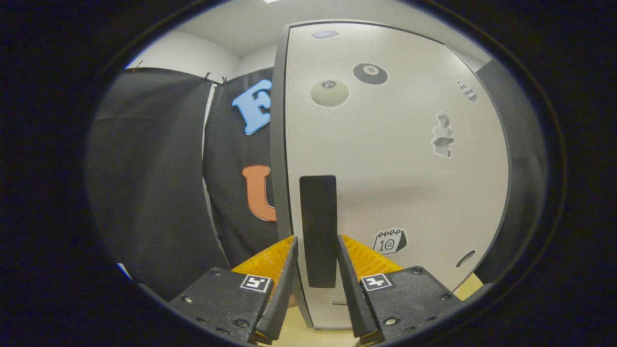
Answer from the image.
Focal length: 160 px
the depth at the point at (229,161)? 0.759 meters
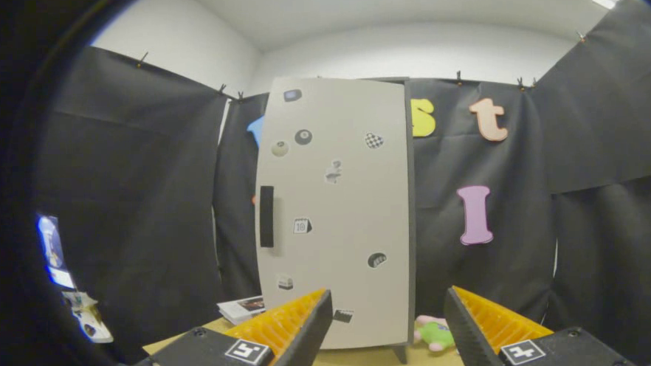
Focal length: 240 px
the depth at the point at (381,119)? 0.602 meters
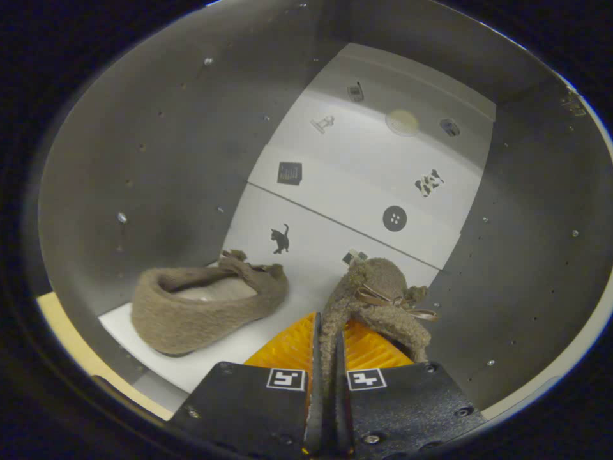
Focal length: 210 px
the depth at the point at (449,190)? 0.267 meters
